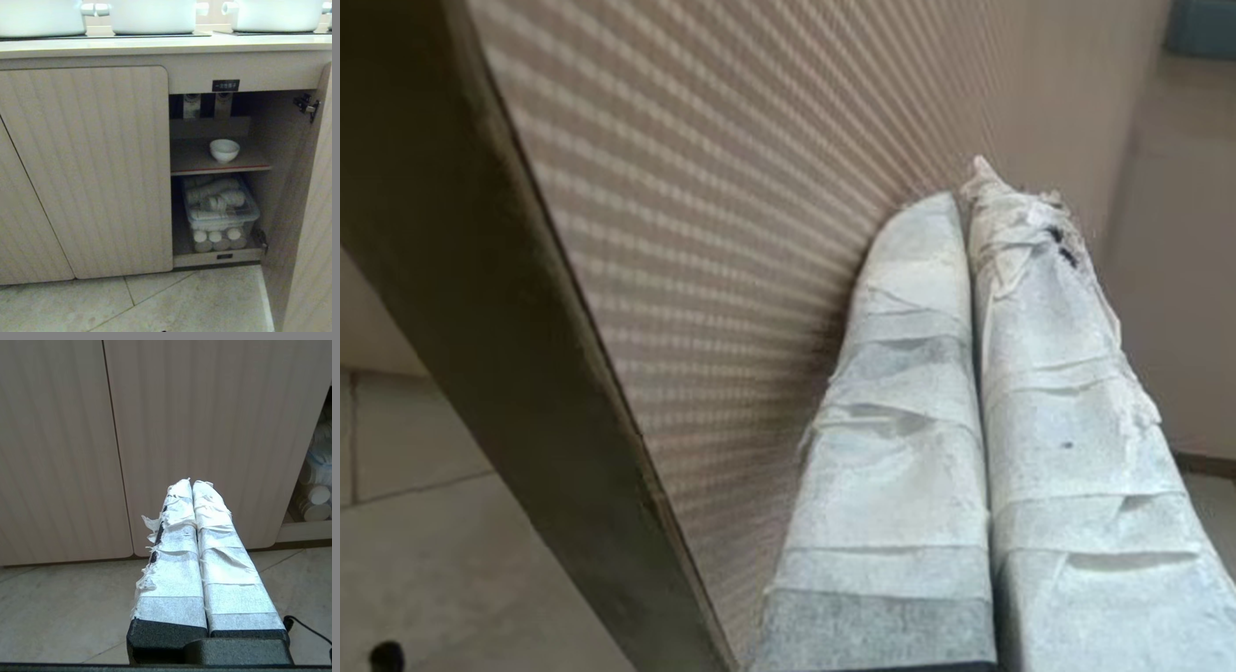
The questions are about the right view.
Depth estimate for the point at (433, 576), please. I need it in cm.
96.5 centimeters
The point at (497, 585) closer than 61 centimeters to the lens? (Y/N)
N
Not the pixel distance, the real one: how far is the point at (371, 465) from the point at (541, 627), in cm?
22.6 centimeters
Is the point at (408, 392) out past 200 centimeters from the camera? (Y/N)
N
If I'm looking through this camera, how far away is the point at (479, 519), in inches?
38.8 inches
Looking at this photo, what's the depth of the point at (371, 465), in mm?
1025 millimeters
